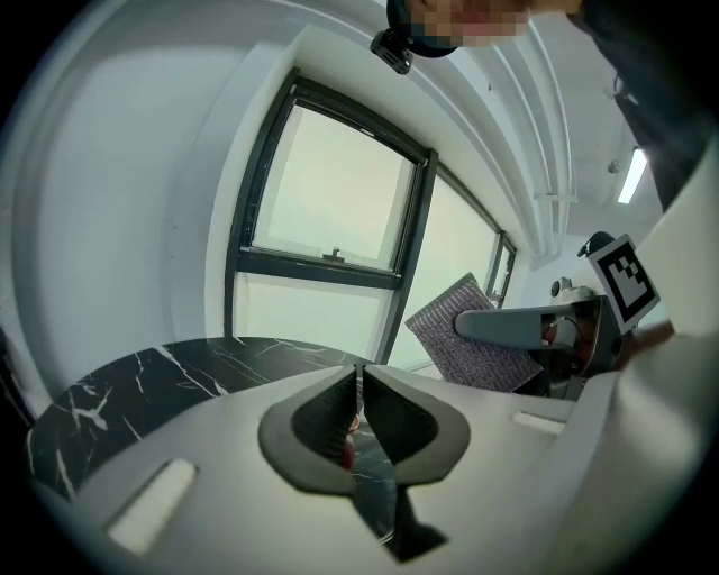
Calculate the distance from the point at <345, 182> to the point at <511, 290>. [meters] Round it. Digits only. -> 3.12
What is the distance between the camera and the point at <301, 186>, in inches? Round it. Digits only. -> 27
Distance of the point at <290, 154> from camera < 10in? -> no
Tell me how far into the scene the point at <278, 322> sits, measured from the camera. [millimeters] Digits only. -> 777
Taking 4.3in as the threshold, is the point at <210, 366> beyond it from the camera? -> yes
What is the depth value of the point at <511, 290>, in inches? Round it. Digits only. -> 90
